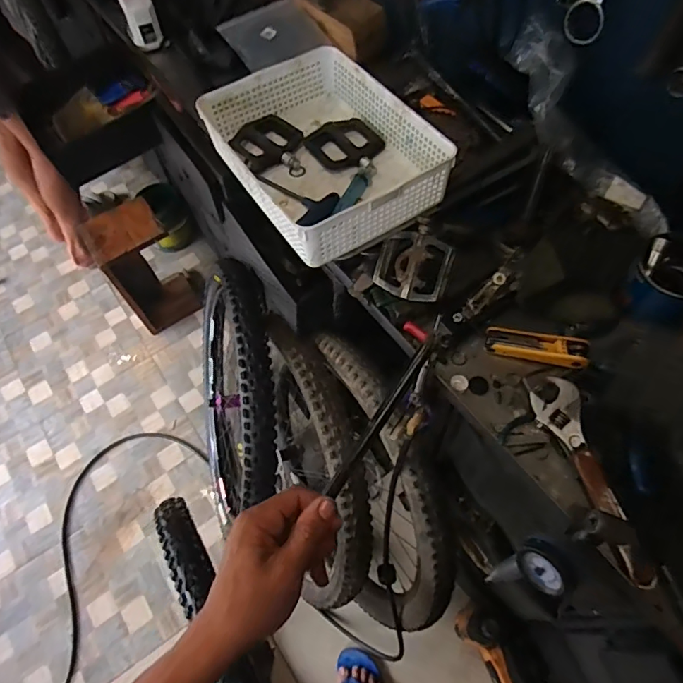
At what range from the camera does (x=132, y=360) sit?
5.427ft

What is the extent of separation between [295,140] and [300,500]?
580 mm

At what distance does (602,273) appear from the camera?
0.687m

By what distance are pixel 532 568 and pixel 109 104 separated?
4.686ft

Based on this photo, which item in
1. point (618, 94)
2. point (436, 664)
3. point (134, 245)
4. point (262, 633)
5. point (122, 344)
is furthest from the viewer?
point (122, 344)

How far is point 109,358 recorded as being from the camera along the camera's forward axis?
5.444 ft

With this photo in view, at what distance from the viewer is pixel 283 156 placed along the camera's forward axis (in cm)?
74.1

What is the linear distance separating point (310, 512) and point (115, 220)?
1.288 metres

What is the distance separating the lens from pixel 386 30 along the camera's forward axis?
94.2 cm

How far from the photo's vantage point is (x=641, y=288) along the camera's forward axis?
64.6 cm

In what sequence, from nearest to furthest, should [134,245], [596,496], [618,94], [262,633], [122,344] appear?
[262,633]
[596,496]
[618,94]
[134,245]
[122,344]

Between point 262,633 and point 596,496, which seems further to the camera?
point 596,496

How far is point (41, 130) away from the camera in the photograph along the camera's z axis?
1274mm

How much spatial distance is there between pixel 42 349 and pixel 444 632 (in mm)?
1511

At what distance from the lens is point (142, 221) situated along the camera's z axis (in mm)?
1438

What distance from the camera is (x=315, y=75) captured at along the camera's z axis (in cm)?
79.8

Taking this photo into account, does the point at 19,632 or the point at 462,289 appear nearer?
the point at 462,289

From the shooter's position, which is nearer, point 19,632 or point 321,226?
point 321,226

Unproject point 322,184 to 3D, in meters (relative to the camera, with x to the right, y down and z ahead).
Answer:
(-0.028, -0.232, 0.727)

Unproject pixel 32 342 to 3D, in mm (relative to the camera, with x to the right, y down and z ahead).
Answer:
(-1058, 4, 1682)

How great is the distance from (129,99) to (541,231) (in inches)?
45.20

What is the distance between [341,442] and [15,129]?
4.006 feet

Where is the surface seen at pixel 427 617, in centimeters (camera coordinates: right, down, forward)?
(15.9, 50.8, 90.7)
